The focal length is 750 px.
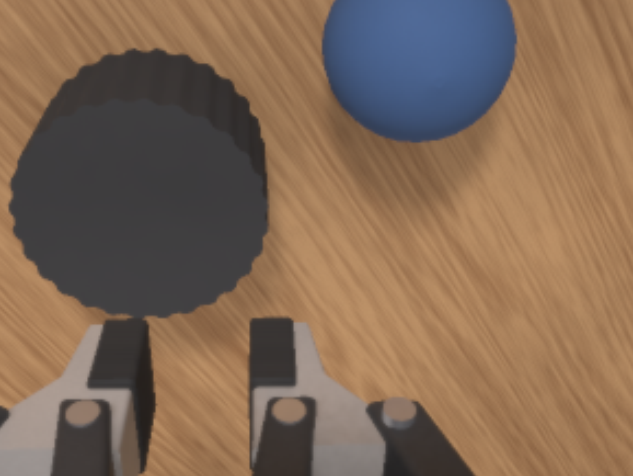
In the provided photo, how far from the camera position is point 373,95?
0.144 meters

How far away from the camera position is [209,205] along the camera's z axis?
161mm

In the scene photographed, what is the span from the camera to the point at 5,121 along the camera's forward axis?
177mm

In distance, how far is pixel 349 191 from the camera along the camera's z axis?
0.197 m

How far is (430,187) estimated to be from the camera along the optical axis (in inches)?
7.82

